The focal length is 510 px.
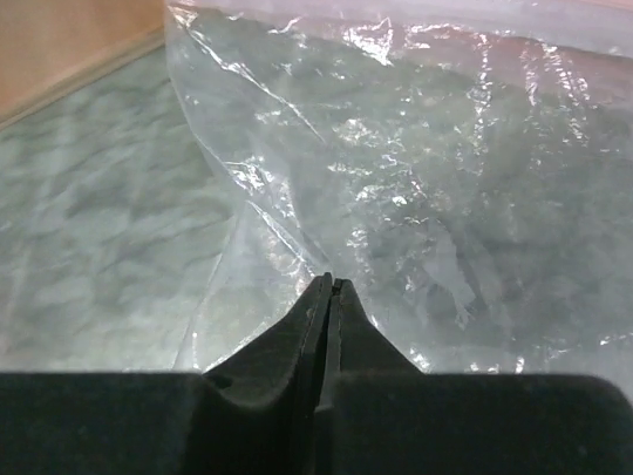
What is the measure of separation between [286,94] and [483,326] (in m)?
0.106

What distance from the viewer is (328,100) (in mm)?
175

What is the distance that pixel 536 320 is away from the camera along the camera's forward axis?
0.556ft

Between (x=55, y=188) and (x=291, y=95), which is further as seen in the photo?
(x=55, y=188)

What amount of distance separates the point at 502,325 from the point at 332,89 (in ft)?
0.329

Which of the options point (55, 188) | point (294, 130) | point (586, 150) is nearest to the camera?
point (586, 150)

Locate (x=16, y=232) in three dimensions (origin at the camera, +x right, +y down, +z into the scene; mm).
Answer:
(-120, -2, 212)

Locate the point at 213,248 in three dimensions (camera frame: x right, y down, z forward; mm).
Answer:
(-38, 4, 193)

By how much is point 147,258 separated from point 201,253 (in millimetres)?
22

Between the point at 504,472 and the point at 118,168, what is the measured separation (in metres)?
0.192

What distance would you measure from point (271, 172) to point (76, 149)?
0.256 feet

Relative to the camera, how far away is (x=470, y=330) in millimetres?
175

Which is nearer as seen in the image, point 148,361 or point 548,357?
point 548,357

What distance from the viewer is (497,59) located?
0.160 m

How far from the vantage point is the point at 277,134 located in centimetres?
18.1

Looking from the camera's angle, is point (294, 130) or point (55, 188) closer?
point (294, 130)

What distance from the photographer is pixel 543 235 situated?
165 millimetres

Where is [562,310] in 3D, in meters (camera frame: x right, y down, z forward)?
(0.083, 0.025, 0.167)

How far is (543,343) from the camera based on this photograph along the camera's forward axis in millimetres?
170

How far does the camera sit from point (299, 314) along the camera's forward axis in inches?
4.42

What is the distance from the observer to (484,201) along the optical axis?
168 mm

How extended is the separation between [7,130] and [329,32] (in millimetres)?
133

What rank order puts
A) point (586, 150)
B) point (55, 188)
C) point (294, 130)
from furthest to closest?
point (55, 188), point (294, 130), point (586, 150)
